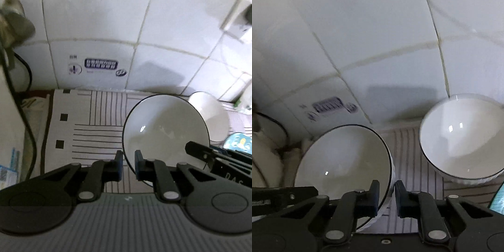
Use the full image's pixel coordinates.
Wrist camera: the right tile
<question>what is distance of the smaller white bowl @ <467, 145> to the camera
[cm]</question>
<answer>22.3 cm</answer>
<question>Would the spot at pixel <412, 39> be farther from the viewpoint than the spot at pixel <394, 105>? True or false?</question>
<answer>False</answer>
<question>Estimate the camera's range to the spot at pixel <381, 57>. [cm]</question>
<answer>22.3 cm</answer>
